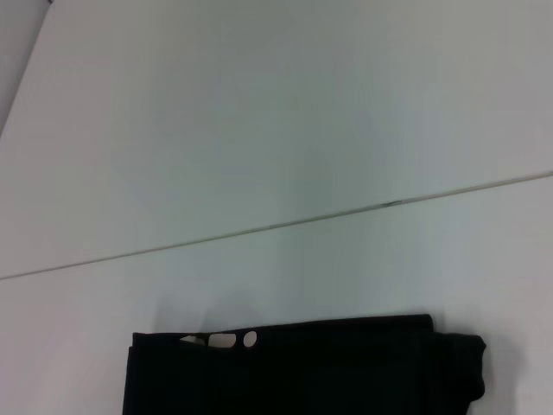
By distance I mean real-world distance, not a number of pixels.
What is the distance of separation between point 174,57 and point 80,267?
298 millimetres

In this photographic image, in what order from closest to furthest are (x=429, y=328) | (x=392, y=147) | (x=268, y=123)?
1. (x=429, y=328)
2. (x=392, y=147)
3. (x=268, y=123)

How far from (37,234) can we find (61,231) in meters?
0.054

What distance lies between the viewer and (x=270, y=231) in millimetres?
472

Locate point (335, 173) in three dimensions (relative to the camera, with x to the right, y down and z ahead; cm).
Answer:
(4.7, -3.1, 45.9)

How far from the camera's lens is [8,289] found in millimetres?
684

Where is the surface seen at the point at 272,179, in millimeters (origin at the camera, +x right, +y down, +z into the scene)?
(-9, -28, 499)

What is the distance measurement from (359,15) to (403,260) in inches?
10.84

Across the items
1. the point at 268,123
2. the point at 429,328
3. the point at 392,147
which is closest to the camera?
the point at 429,328

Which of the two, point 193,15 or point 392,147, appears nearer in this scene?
point 392,147

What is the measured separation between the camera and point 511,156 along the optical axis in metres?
0.376

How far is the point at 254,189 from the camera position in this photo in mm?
507

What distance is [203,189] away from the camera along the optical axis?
549mm

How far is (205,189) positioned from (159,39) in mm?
307

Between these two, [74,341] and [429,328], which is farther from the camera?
[74,341]

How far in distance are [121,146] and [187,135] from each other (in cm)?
12.0

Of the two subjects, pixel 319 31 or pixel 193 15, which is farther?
pixel 193 15

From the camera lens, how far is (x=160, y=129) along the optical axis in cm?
64.4

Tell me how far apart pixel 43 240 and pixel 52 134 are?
20.1 cm

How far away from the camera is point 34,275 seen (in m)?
0.663

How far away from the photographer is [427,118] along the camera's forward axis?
16.94 inches

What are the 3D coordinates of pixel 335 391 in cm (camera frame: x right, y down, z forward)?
(3.7, 12.6, 36.5)

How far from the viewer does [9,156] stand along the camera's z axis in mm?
859
